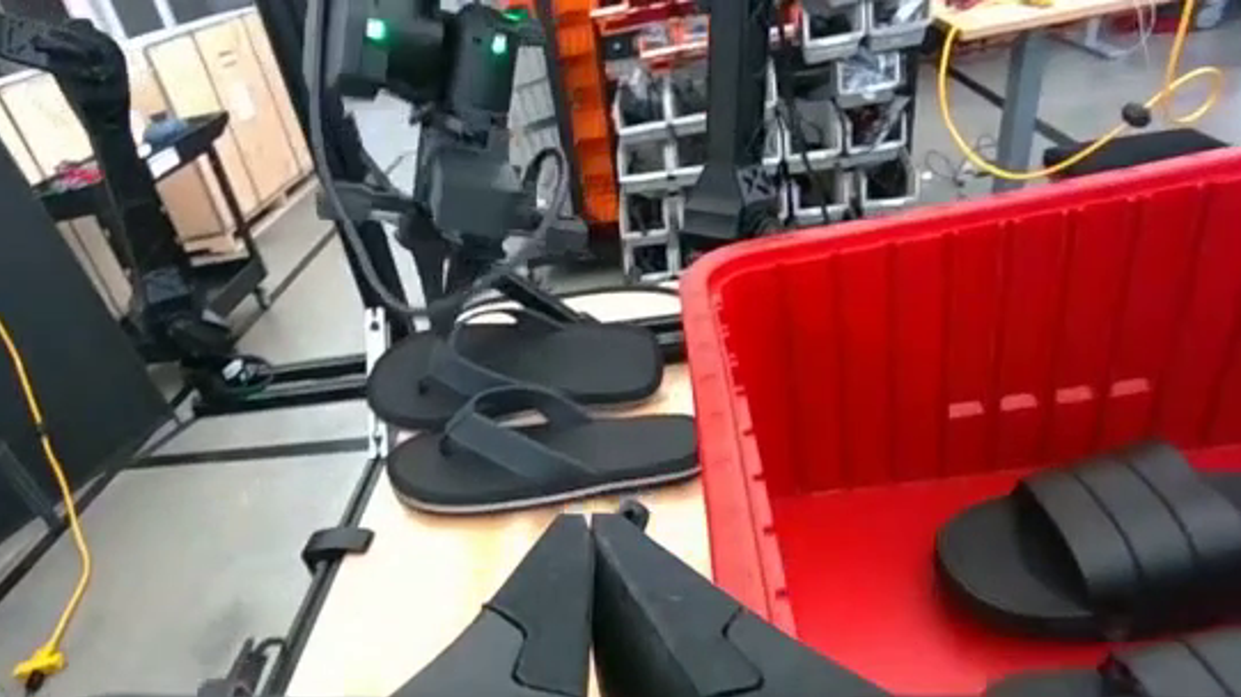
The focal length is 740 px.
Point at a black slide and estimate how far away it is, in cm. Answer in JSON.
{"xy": [1097, 558], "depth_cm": 39.5}
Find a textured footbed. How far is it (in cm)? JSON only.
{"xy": [588, 358], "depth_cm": 71.5}
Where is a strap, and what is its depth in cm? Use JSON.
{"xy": [475, 434], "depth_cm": 63.6}
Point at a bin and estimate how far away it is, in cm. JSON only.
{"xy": [939, 347], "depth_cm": 48.1}
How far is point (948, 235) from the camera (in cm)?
43.9
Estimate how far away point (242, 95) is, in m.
3.972
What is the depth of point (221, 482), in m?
2.334
